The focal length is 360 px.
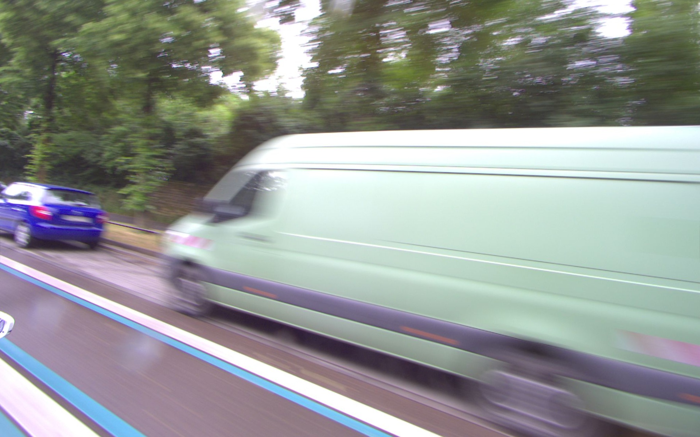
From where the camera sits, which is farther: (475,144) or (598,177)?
(475,144)

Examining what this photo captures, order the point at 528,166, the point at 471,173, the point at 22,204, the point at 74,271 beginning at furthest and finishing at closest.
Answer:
1. the point at 22,204
2. the point at 74,271
3. the point at 471,173
4. the point at 528,166

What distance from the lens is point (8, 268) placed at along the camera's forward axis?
20.5 feet

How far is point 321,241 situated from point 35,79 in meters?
17.9

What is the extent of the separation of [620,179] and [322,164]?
2.83 metres

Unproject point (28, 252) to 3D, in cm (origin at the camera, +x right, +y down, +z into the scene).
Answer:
(-712, 52, 793)

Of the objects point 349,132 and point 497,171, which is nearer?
point 497,171

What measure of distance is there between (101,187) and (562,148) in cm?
2730

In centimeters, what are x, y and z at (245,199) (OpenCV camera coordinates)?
(-137, -36, 464)

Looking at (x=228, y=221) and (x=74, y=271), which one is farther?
(x=74, y=271)

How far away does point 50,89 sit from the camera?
50.1 feet

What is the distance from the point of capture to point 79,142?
24145 mm

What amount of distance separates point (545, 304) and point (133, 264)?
28.2 ft

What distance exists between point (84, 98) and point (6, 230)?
13.0 meters

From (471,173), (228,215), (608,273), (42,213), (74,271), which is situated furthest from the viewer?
(42,213)

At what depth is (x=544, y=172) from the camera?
309 centimetres

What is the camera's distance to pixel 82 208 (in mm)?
8887

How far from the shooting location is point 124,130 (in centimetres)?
2143

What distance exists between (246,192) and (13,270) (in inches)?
194

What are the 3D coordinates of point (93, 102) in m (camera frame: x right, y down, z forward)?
(-13.57, -6.38, 18.95)

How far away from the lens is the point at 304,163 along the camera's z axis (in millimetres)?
4319

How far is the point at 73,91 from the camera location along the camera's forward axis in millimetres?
17319

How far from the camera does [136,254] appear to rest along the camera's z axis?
9.35 m
